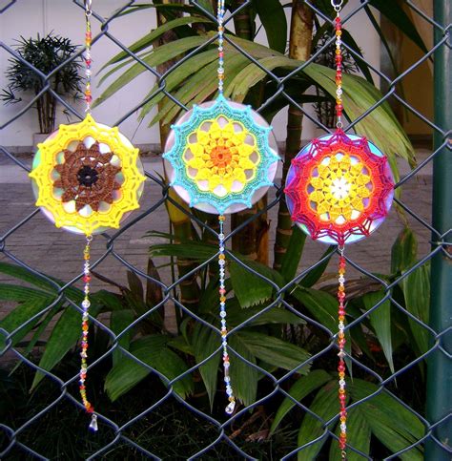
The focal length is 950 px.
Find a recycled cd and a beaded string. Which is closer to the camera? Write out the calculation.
Recycled cd: pixel (87, 177), depth ≈ 98.5 cm
Beaded string: pixel (341, 355), depth ≈ 109.8 cm
Comparison: 98.5 < 109.8
Closer: recycled cd
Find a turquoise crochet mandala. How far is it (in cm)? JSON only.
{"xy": [220, 157], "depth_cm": 99.8}
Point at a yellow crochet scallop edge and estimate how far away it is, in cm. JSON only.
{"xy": [114, 148], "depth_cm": 98.1}
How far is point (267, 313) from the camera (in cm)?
140.8
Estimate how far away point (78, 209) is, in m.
0.99
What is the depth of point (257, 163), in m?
1.00
